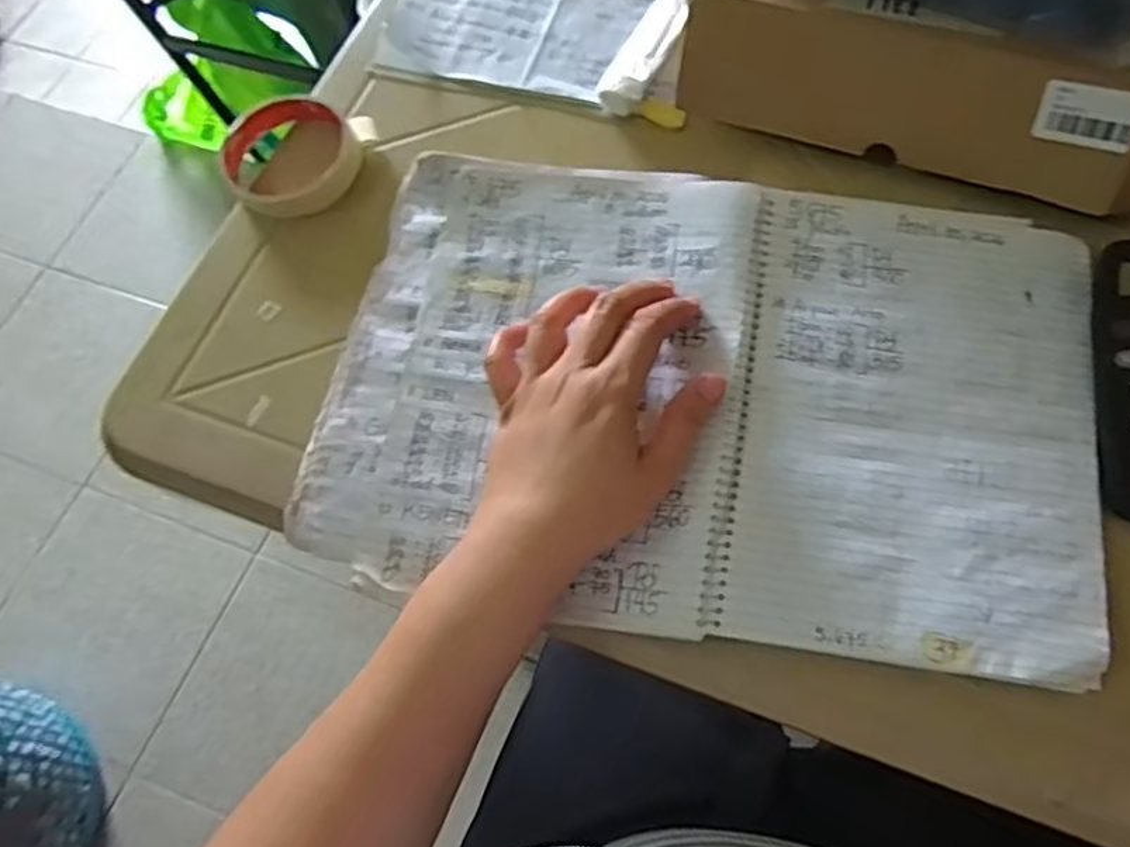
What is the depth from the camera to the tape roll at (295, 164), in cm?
50.8
